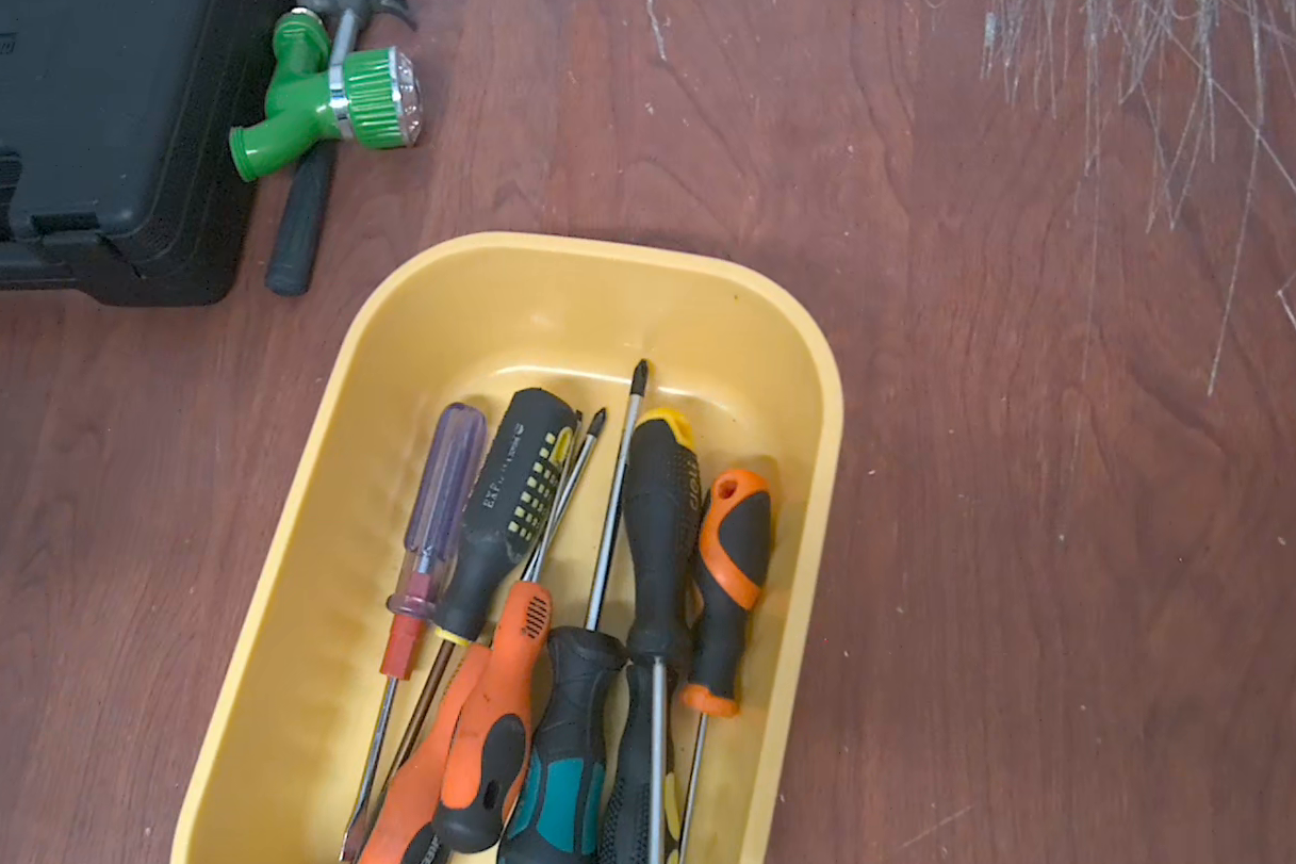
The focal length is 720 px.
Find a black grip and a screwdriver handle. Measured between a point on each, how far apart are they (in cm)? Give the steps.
Black grip: pixel (665, 500), depth ~ 24.5 cm
Screwdriver handle: pixel (551, 836), depth ~ 22.4 cm
Offset across the image ~ 10.7 cm
Depth offset = 24.5 - 22.4 = 2.1 cm
Straight-line distance = sqrt(offset across the image**2 + depth offset**2) = sqrt(10.7**2 + 2.1**2) = 10.9 cm
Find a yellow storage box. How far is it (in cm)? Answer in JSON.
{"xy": [501, 313], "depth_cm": 27.5}
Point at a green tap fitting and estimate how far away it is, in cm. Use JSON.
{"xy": [359, 96], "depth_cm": 32.2}
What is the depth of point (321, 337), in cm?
33.2
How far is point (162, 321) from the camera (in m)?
0.352
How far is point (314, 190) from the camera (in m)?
0.344
